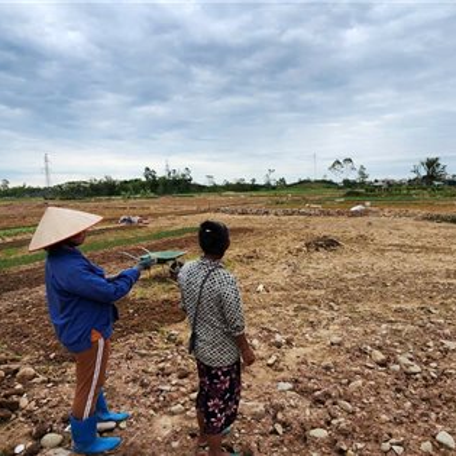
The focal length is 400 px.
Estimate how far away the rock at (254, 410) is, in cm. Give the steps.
Opposite edges: (239, 409), (266, 409)
Real size ≈ 24.0 cm
Apparent size = 266 - 239 = 27 px
Distance from the camera = focal length × real size / apparent size = 400 × 24.0 / 27 = 355.6 cm
